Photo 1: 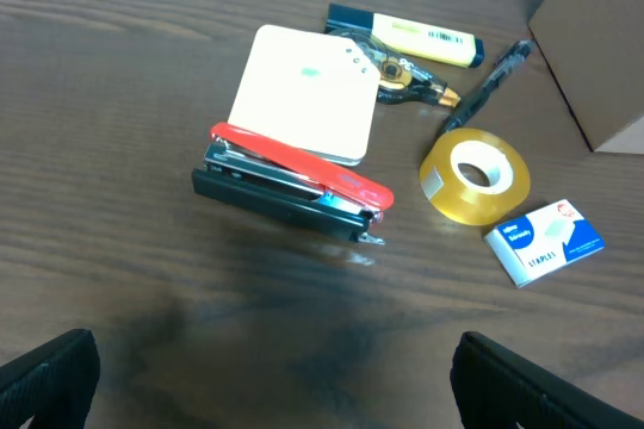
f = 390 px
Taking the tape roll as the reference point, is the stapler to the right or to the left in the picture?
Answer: left
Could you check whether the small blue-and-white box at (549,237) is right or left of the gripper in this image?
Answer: right
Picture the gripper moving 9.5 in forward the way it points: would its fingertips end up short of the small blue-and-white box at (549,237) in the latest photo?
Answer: no
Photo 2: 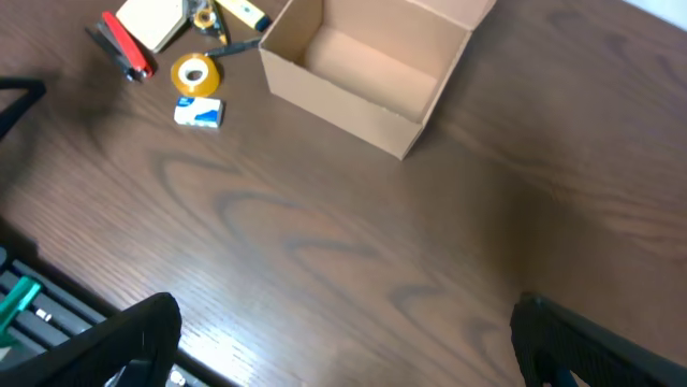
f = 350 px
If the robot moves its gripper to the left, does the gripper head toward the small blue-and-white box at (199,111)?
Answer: yes
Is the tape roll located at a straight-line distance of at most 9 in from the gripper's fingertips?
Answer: no
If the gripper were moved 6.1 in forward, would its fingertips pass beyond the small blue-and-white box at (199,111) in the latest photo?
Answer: no
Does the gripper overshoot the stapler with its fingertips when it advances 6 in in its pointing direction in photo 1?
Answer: yes
